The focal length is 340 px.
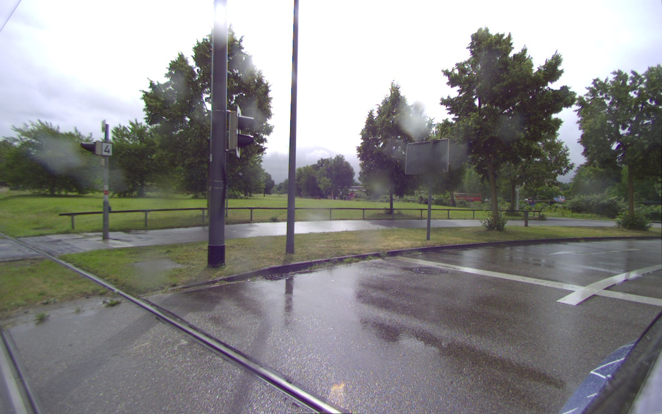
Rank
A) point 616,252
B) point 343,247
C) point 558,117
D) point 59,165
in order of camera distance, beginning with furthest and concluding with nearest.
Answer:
point 59,165
point 558,117
point 616,252
point 343,247

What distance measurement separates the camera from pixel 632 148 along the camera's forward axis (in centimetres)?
1781

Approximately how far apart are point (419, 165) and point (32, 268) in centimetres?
1108

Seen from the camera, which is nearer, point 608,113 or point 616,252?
point 616,252

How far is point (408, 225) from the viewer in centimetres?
1734

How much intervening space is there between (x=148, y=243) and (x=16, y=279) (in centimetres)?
397

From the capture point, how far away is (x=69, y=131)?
42116 millimetres

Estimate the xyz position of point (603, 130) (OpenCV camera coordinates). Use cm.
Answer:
(1588, -398, 1963)

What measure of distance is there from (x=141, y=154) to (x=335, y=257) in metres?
41.8

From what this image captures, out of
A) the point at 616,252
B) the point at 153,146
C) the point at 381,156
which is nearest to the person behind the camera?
the point at 616,252

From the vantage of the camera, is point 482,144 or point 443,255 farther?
point 482,144

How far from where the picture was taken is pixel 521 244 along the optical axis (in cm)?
1248

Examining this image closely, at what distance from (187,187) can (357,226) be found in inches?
1307

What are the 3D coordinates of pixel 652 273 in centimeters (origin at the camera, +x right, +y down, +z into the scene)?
(691, 144, 726)

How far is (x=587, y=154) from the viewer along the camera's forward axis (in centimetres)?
1953

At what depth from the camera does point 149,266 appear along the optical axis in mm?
6875

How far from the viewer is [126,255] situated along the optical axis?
26.3 feet

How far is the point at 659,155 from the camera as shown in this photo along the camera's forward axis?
57.6 feet

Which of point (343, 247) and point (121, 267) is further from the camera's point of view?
point (343, 247)

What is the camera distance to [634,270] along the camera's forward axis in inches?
295

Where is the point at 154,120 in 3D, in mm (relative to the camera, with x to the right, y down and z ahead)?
(-7800, -3597, 15573)

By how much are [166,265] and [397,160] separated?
56.3 feet

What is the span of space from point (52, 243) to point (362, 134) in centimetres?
1730
